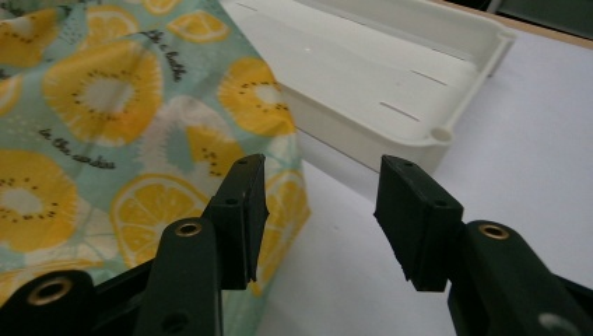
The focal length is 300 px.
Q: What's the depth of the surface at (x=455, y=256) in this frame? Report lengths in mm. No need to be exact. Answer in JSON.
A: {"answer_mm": 75}
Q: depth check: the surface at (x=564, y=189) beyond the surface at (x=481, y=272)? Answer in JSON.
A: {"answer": true}
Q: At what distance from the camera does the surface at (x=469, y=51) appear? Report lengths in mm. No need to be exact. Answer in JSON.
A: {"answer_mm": 301}
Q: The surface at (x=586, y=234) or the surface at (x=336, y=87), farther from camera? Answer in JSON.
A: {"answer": "surface at (x=336, y=87)"}
